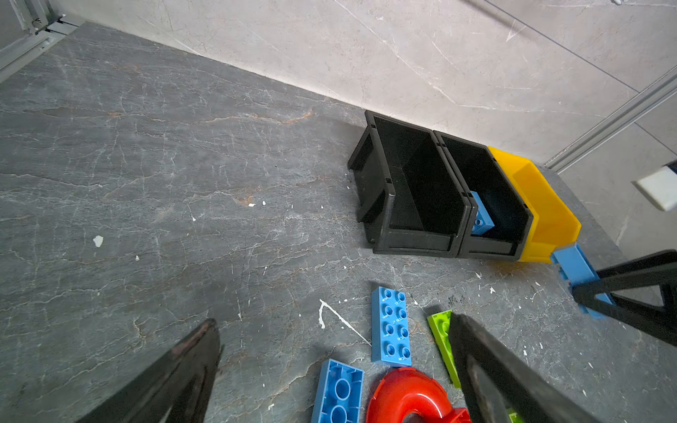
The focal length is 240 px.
sideways move to the studs-up blue brick near (x=391, y=348) ... 0.052 m to the right
end-effector offset to the red arch near (x=407, y=392) ... 0.063 m to the right, 0.150 m down and 0.055 m forward
end effector to the studs-up blue brick near (x=391, y=348) axial ... 0.078 m
Cam-frame TCP up/down to face the studs-up blue brick near (x=391, y=348) ... down
